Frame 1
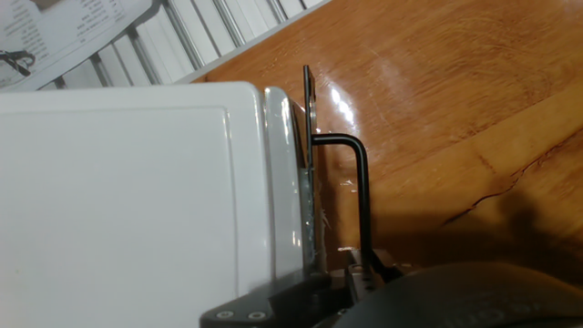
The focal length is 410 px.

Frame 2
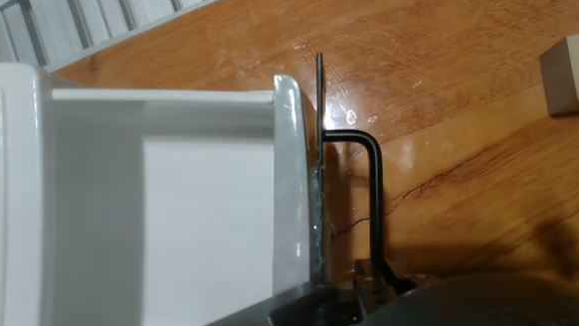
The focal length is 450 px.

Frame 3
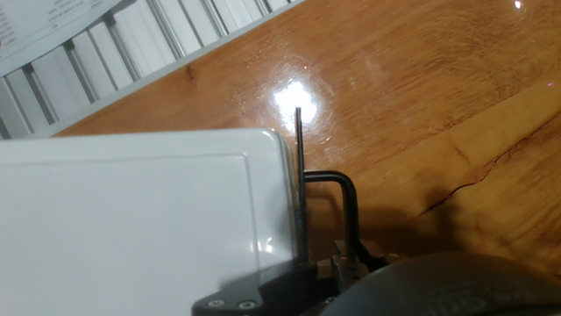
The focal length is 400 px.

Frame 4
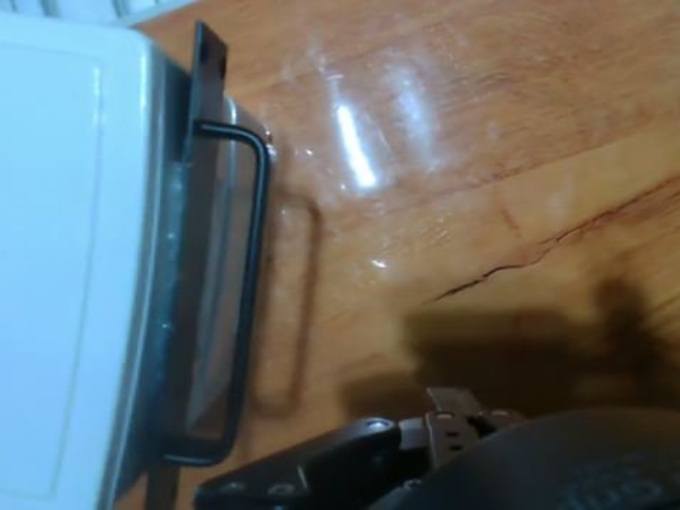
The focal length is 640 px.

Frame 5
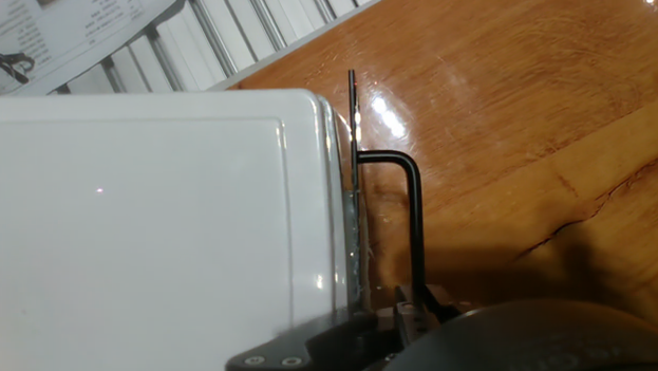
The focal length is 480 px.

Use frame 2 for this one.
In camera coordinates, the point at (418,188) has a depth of 366 millimetres.
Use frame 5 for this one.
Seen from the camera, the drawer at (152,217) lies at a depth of 183 millimetres.
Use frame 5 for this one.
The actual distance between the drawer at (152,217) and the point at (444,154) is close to 245 millimetres.
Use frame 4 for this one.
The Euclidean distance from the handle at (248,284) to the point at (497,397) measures 225 millimetres.
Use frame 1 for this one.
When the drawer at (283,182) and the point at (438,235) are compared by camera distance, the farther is the point at (438,235).
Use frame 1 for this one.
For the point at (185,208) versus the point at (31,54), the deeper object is the point at (31,54).
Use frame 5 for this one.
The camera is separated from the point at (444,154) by 368 millimetres.
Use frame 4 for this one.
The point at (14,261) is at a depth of 210 millimetres.
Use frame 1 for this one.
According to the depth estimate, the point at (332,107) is 375 millimetres from the camera.
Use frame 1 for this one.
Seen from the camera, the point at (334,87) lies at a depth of 375 millimetres.
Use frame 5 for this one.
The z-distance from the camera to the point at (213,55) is 394 millimetres.
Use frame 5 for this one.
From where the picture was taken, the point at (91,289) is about 186 millimetres away.
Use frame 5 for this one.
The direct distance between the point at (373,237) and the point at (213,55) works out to 196 millimetres.
